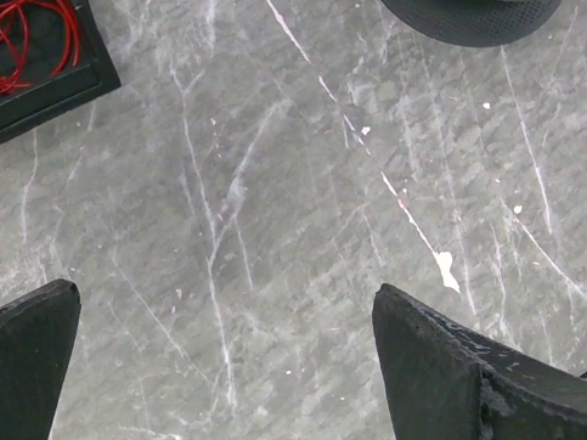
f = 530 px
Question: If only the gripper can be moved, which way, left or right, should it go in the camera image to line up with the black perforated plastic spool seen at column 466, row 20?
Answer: Right.

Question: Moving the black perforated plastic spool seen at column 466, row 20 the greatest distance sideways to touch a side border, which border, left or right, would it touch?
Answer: Left.

